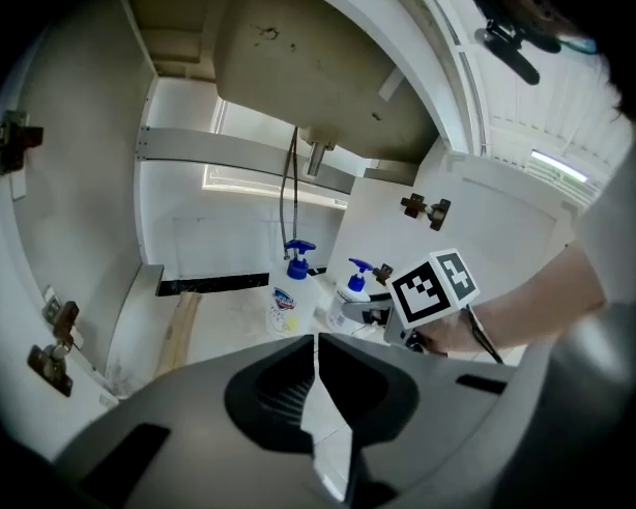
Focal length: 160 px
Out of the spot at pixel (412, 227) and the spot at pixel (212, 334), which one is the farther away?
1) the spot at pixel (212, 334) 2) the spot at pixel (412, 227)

2

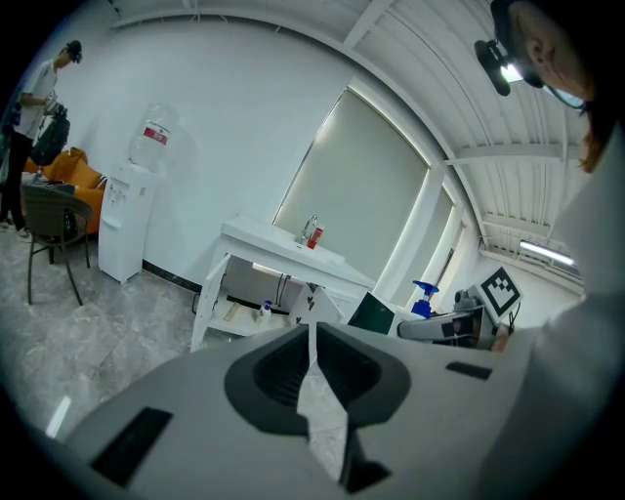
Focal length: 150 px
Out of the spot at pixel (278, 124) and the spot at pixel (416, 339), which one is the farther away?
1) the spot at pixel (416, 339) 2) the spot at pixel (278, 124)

2

